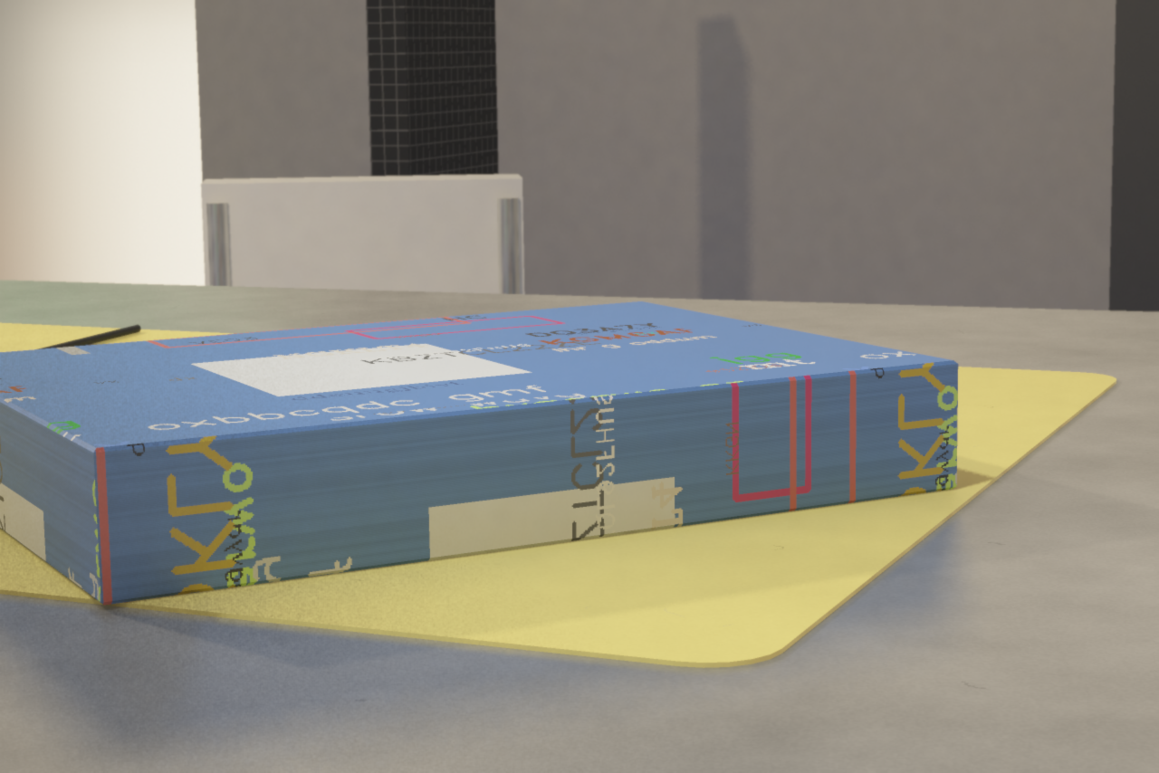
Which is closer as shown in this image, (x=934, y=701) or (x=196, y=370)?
(x=934, y=701)

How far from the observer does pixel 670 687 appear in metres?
0.379

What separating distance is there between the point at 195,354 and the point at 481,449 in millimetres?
121

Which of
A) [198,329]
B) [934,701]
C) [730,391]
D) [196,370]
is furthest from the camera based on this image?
[198,329]

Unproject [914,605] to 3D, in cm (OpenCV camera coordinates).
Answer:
(6.6, 4.3, 43.1)

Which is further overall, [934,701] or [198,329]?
[198,329]

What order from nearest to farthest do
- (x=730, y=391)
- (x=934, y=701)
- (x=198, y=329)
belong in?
(x=934, y=701) < (x=730, y=391) < (x=198, y=329)

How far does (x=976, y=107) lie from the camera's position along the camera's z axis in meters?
4.503

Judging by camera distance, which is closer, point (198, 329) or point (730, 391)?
point (730, 391)

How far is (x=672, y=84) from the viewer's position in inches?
199.24

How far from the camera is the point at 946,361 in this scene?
20.89 inches

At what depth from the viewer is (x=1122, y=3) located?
12.431 ft

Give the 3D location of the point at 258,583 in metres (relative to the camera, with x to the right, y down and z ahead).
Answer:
(-0.066, 0.041, 0.452)

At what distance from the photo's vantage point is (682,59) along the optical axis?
16.505 feet

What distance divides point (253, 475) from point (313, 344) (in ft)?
0.437

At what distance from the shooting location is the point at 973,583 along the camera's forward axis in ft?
1.470

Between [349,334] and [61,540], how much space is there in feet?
0.500

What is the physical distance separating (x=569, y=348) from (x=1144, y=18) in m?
3.421

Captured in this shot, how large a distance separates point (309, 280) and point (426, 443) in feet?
8.028

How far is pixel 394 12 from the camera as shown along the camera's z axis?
3.508 m

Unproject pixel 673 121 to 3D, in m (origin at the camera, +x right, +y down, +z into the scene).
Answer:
(0.217, -0.613, 5.073)

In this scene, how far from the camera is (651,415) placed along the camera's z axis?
0.492 meters

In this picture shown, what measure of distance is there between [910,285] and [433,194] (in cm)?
200.9
